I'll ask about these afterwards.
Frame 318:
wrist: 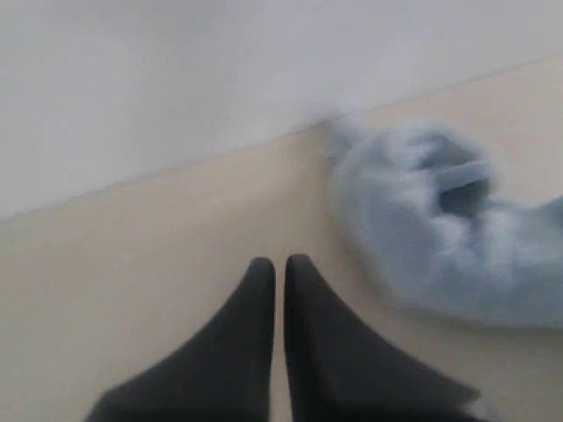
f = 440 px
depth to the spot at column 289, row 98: 548 mm
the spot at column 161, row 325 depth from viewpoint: 370 mm
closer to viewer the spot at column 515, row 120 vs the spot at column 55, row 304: The spot at column 55, row 304
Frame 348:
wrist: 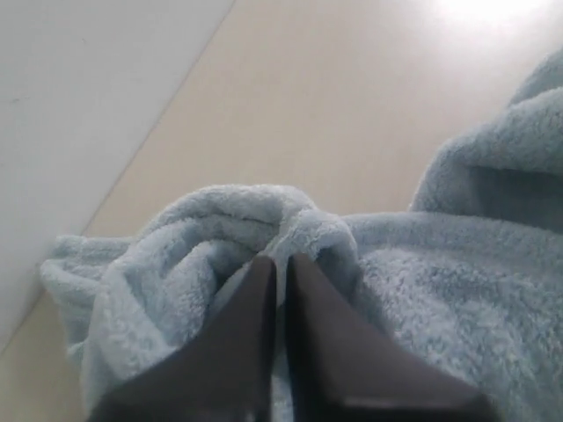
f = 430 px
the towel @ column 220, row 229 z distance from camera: 198 mm
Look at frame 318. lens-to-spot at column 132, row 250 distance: 431 mm
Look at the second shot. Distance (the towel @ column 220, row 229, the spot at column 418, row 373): 145 mm
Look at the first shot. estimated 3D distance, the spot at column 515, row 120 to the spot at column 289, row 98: 347 mm
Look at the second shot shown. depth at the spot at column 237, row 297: 91 mm
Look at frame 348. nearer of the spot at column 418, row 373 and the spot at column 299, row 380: The spot at column 418, row 373
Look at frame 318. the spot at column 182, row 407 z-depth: 52 mm
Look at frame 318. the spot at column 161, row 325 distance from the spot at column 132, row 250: 95 mm
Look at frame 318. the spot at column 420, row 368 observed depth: 65 mm
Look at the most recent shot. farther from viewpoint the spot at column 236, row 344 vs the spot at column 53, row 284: The spot at column 53, row 284
